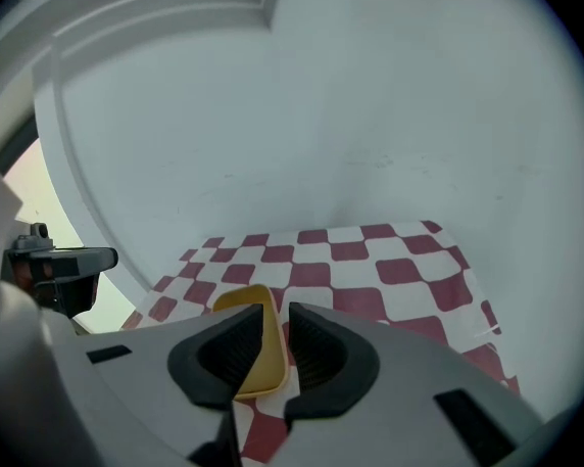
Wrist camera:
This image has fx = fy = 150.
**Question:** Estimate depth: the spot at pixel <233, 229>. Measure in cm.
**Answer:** 64 cm

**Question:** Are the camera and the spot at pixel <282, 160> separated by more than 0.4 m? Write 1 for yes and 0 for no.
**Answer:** 1

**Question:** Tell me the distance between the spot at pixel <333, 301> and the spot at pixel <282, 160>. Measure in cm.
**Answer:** 55 cm

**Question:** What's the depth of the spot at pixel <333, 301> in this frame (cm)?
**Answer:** 26 cm

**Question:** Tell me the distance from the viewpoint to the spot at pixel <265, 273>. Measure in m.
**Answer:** 0.35 m

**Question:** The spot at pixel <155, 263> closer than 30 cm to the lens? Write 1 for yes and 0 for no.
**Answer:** 0

